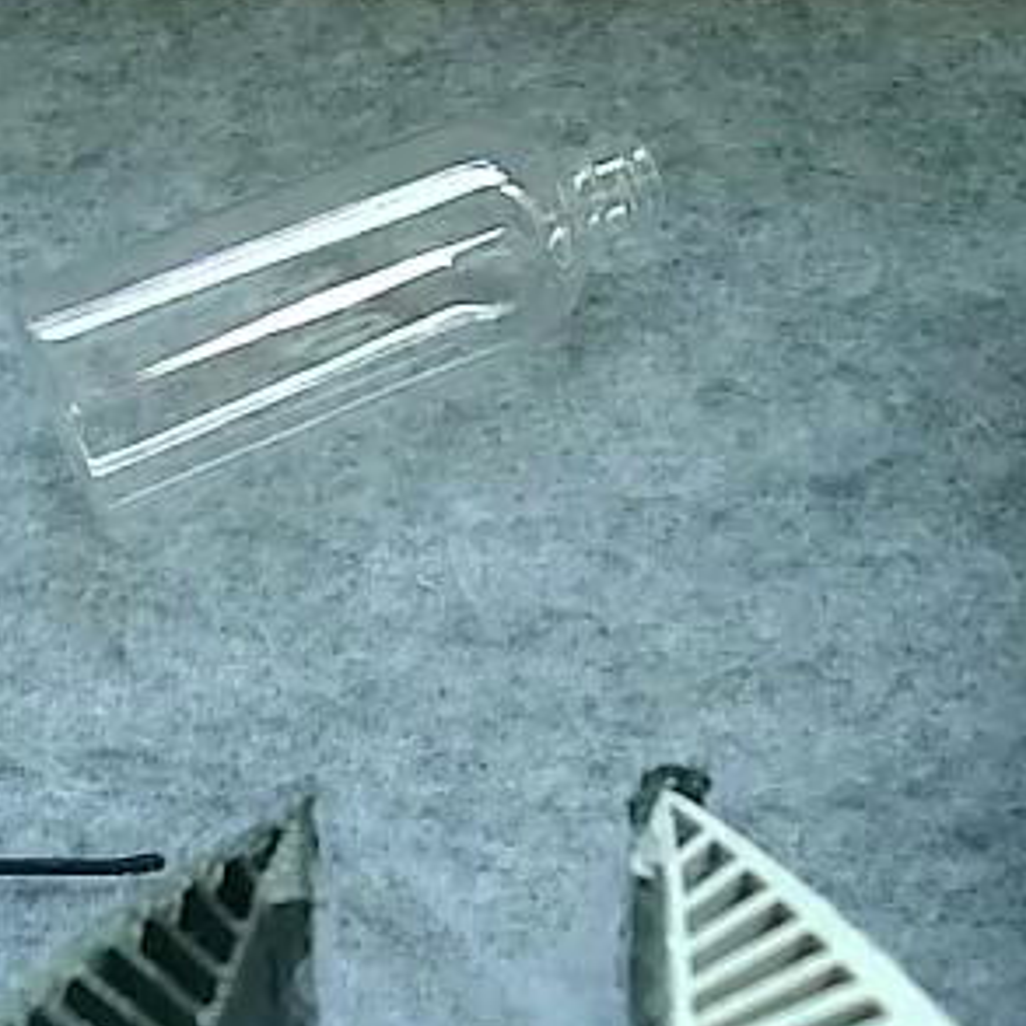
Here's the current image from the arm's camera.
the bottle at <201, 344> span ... 12.1 centimeters
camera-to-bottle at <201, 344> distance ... 29.0 centimeters
